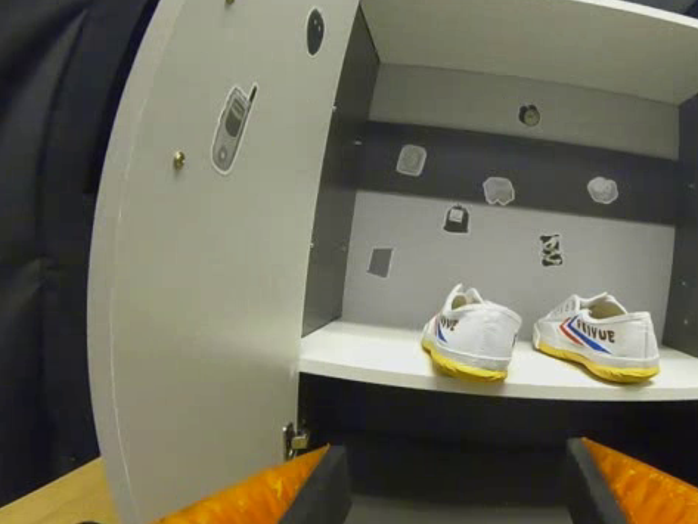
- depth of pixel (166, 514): 0.20 m
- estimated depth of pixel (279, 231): 0.35 m
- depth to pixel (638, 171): 0.61 m
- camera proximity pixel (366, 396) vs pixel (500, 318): Pixel (500, 318)
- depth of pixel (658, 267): 0.62 m
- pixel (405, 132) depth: 0.67 m
